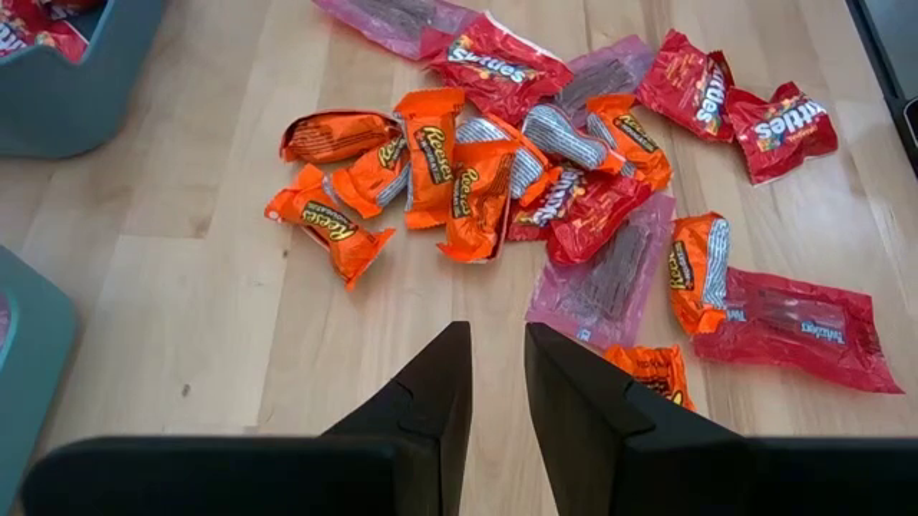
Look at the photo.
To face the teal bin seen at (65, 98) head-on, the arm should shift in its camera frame up.
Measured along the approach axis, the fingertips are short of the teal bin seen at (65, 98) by 15.1 cm.
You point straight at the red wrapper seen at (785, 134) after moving 20.4 cm right and 3.2 cm up.
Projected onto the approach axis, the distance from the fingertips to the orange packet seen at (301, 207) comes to 14.8 cm.
